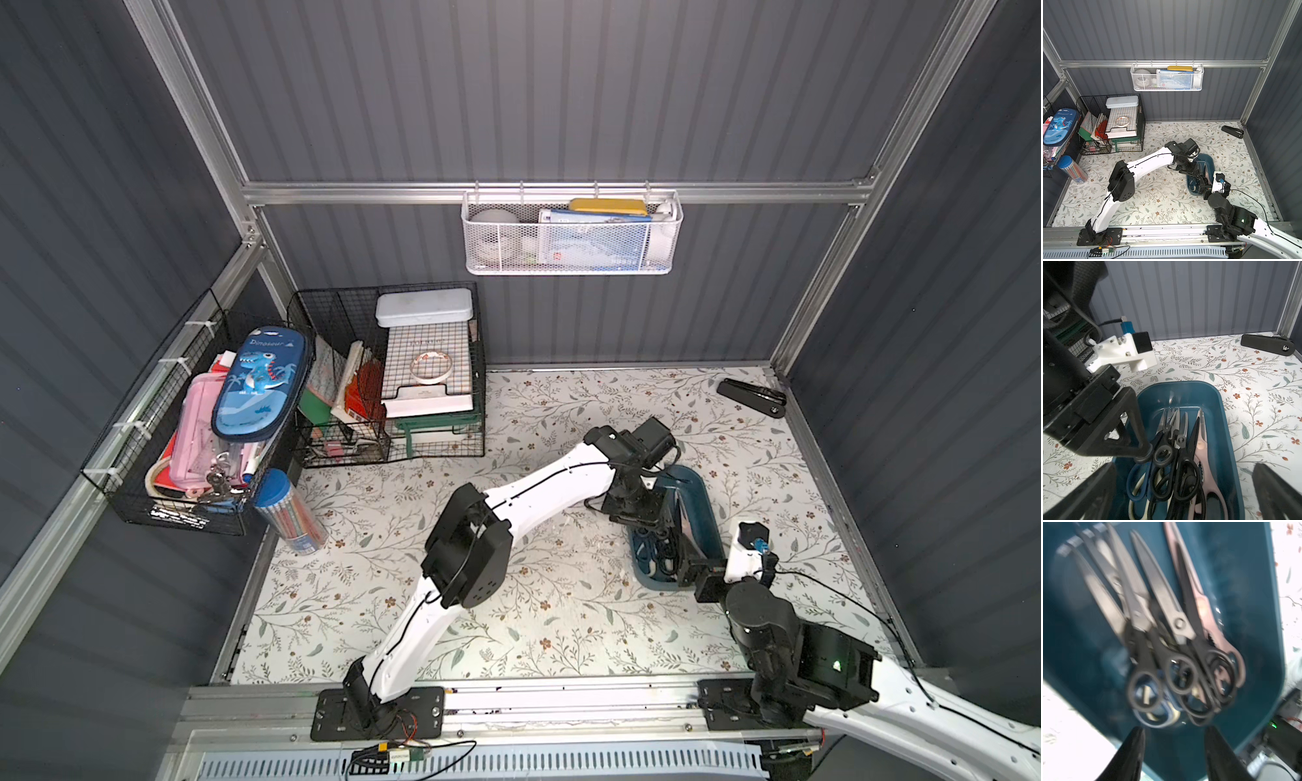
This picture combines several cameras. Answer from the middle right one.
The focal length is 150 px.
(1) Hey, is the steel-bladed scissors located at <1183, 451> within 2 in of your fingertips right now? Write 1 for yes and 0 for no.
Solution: 0
